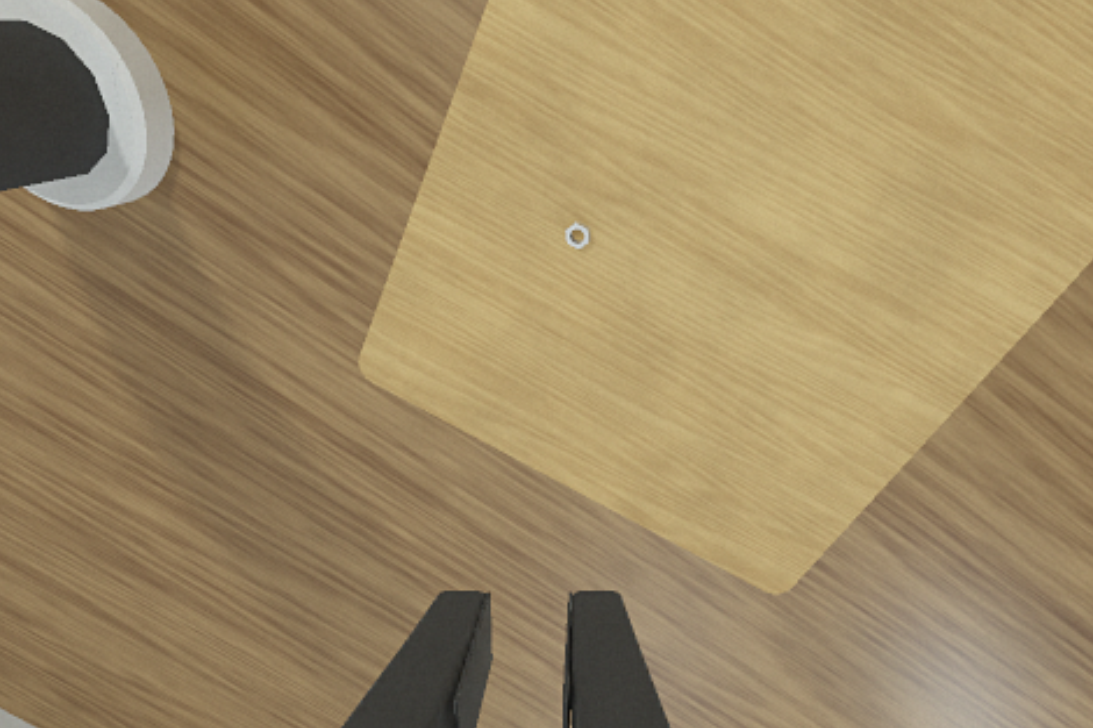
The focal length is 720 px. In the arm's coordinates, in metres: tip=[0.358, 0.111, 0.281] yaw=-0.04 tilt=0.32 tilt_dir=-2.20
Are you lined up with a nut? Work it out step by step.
Nut: at (587, 236)
Spot straight below the gripper: (653, 279)
Gap right in the picture ≈ -0.030 m
Gap up in the picture ≈ 0.019 m
Picture right, in the arm's axes = (cos(yaw), sin(yaw)) = (cos(-0.04), sin(-0.04)) = (0.999, -0.040)
Picture up, in the arm's axes = (-sin(yaw), cos(yaw)) = (0.040, 0.999)
Move = gap right × picture right + gap up × picture up = -0.030 × (0.999, -0.040) + 0.019 × (0.040, 0.999) = (-0.029, 0.020) m
Target = tip + move = (0.358, 0.111) + (-0.029, 0.020) = (0.329, 0.131) m
Distance to move = √((-0.029)² + 0.020²) = 0.035 m
Lined up (within 0.02 m)? 0.035 ≥ 0.02, so no
